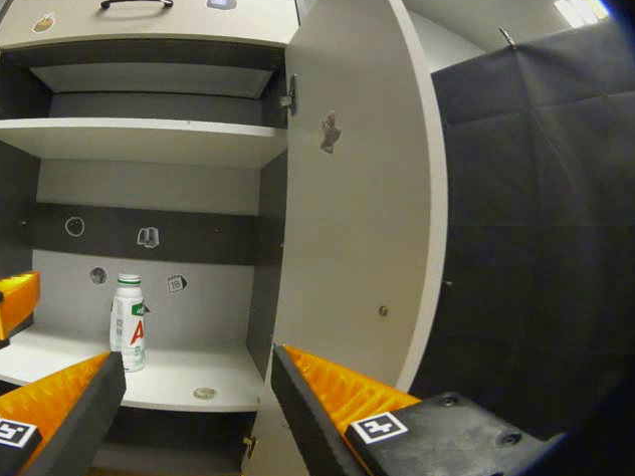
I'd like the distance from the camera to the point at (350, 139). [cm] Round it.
Approximately 27 centimetres.

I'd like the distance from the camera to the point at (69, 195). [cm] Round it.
Approximately 49 centimetres.

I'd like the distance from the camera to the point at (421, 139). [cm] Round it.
Approximately 19 centimetres.

